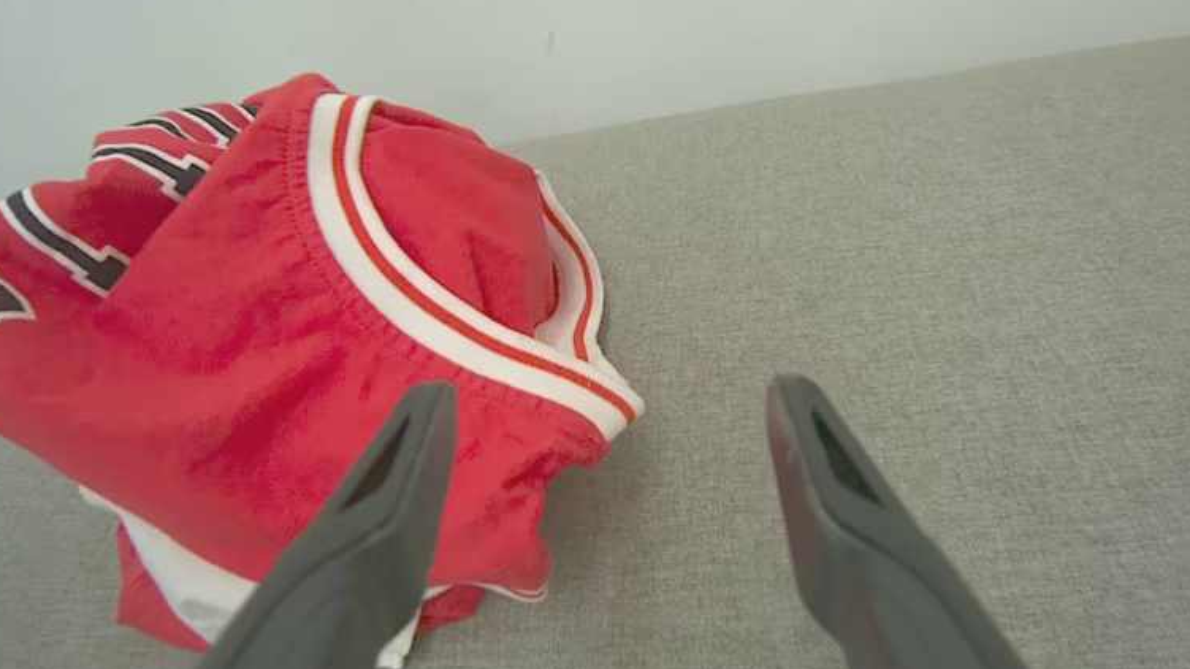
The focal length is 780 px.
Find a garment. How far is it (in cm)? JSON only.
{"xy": [257, 341], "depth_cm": 19.8}
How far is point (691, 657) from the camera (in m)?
0.200
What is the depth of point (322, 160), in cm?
21.3
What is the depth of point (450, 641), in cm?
21.5
